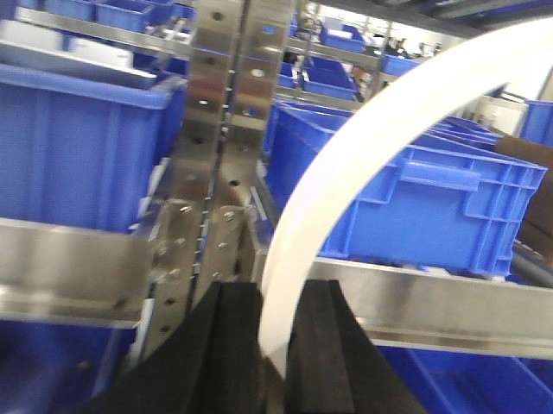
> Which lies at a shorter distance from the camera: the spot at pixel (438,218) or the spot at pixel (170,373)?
The spot at pixel (170,373)
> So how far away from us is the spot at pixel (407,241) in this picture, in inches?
22.7 in
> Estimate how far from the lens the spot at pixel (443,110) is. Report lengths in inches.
3.7 in
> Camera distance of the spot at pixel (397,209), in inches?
22.0 in
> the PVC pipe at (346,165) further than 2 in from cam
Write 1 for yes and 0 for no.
1
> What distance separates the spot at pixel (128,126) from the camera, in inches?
16.8 in
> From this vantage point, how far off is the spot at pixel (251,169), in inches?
22.1 in
